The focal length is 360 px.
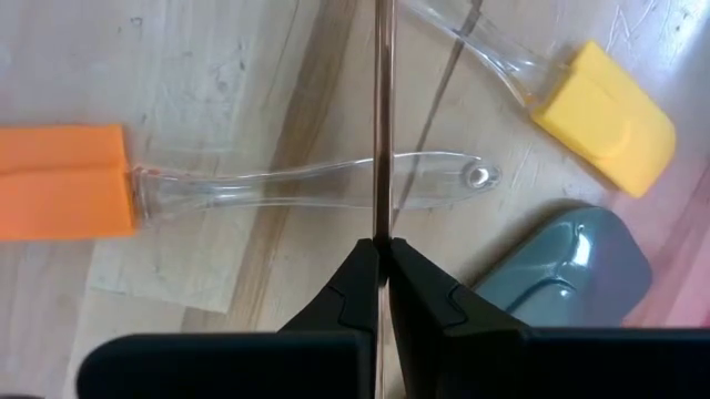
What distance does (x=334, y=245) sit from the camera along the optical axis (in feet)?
0.396

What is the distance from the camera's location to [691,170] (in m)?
0.142

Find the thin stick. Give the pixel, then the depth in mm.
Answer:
(383, 216), 116 mm

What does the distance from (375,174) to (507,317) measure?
2.49 inches

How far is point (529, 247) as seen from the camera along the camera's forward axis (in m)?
0.132

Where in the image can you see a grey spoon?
[566,272]

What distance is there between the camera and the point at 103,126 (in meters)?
0.097

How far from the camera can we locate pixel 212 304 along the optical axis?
0.385 ft

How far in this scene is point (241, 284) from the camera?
0.386ft

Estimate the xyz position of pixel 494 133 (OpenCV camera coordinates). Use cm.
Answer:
(4.8, -2.1, 12.2)

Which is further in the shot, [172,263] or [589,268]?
[589,268]

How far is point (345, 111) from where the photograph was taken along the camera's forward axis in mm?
111

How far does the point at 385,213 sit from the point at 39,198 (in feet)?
0.318

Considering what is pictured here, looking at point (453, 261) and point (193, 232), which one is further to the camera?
point (453, 261)

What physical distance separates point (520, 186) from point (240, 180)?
0.096 metres

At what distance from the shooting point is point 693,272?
0.512 ft

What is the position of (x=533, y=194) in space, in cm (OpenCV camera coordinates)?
(6.5, -0.1, 13.1)

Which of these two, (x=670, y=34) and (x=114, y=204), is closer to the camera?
(x=114, y=204)

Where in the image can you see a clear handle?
(178, 193)

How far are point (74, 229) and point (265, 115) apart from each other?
2.45 inches
